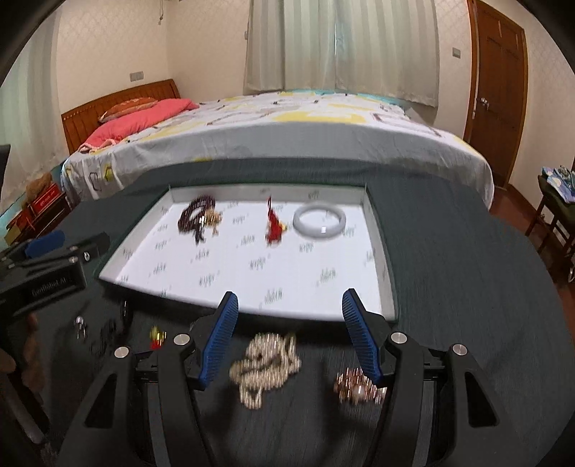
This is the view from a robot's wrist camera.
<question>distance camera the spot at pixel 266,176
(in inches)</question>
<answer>17.2 inches</answer>
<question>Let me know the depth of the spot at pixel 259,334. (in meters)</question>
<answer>0.176 meters</answer>
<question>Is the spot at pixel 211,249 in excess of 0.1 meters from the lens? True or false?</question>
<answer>True</answer>
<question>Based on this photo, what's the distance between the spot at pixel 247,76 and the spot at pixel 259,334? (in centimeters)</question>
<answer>205.9 centimeters</answer>
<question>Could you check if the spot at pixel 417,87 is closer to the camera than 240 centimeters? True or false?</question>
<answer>True</answer>
